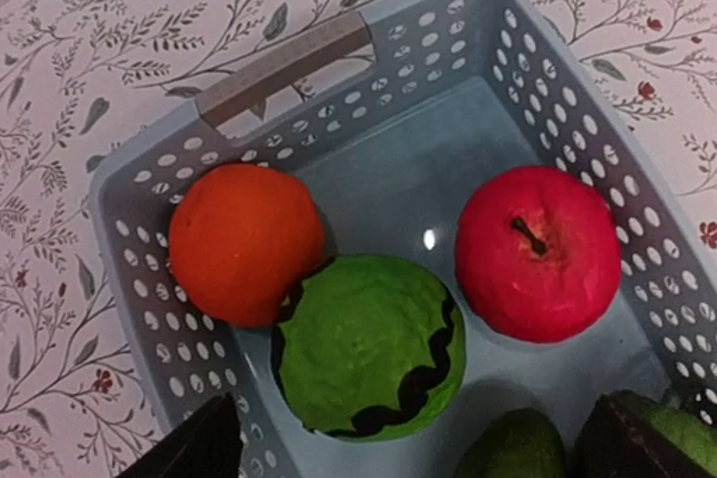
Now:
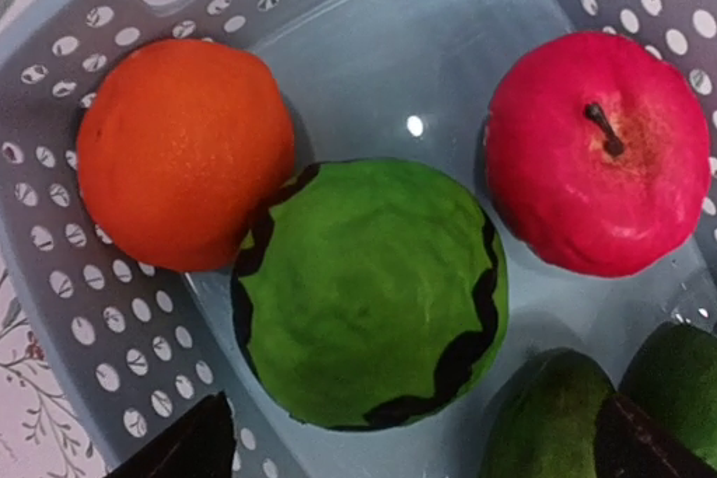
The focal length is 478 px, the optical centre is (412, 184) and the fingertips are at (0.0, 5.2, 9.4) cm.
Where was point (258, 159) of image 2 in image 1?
[296, 249]
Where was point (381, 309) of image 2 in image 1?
[366, 346]
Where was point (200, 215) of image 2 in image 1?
[256, 283]
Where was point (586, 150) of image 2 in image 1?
[515, 250]
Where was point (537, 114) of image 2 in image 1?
[481, 225]
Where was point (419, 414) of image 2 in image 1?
[391, 425]
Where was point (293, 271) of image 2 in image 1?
[312, 319]
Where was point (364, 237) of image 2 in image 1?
[359, 300]
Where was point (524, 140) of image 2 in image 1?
[472, 243]
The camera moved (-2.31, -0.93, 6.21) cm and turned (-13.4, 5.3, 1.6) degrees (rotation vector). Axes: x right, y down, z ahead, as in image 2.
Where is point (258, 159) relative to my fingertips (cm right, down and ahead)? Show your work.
In image 1: (296, 249)
Lens distortion: too large to triangulate
Depth by eye ≈ 13.0 cm
Right of the camera ≈ -4.4 cm
Down from the camera ≈ -0.7 cm
Offset = (right, down, depth) - fingertips = (-4.4, -0.7, 13.0) - (0.0, 5.2, 9.4) = (-4.4, -5.9, 3.6) cm
Between the fingers? no
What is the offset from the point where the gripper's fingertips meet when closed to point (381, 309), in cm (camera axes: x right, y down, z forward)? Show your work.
In image 1: (366, 346)
Lens distortion: too large to triangulate
Depth by eye ≈ 10.1 cm
Right of the camera = (x - centre x) · depth / focal length = (381 - 412) · 10.1 / 478 = -0.7 cm
Down from the camera = (y - centre y) · depth / focal length = (309 - 184) · 10.1 / 478 = 2.6 cm
Offset = (right, down, depth) - fingertips = (-0.7, 2.6, 10.1) - (0.0, 5.2, 9.4) = (-0.7, -2.6, 0.7) cm
Between the fingers? no
